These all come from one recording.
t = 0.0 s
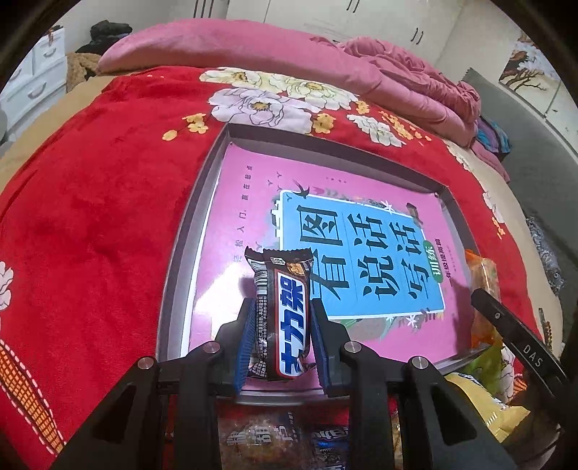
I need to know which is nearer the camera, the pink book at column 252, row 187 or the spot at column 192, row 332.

the spot at column 192, row 332

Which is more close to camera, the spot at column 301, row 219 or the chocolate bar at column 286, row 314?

the chocolate bar at column 286, row 314

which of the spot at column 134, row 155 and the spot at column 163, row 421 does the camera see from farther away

the spot at column 134, row 155

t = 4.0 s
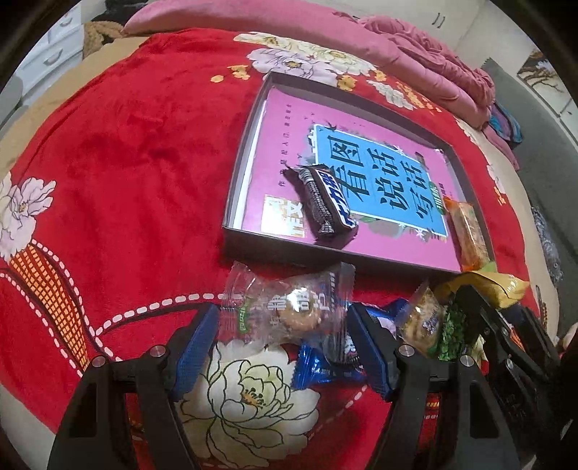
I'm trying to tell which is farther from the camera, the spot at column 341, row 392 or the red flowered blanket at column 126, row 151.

the red flowered blanket at column 126, row 151

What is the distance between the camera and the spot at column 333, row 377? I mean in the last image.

~116 mm

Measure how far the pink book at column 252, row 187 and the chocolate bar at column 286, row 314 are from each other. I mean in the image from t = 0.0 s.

~124 mm

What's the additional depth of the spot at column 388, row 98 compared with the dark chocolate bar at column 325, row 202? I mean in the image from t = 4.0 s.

~134 mm

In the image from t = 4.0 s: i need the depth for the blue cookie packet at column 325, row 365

~120 mm

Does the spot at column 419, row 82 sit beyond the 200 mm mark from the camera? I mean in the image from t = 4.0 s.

yep

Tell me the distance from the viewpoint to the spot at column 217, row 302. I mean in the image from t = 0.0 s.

~135 mm

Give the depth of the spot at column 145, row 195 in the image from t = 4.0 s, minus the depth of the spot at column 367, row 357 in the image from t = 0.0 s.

75 mm

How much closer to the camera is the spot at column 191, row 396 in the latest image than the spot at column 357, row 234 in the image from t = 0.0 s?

97 mm

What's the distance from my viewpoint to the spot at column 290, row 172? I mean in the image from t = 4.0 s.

~184 mm

